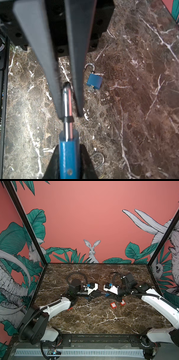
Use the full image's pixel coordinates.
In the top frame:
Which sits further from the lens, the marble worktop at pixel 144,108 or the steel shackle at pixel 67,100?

The marble worktop.

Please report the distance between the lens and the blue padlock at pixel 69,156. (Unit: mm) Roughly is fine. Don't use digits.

Fifty-nine millimetres.

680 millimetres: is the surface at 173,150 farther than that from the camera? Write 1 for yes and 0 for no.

0

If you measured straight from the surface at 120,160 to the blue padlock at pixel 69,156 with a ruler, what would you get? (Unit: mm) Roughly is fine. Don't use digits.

Two hundred eighty-nine millimetres.

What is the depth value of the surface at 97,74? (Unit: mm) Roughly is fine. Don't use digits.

Three hundred seventy-two millimetres.

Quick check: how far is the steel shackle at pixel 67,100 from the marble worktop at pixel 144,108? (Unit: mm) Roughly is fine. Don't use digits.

Three hundred forty-seven millimetres.

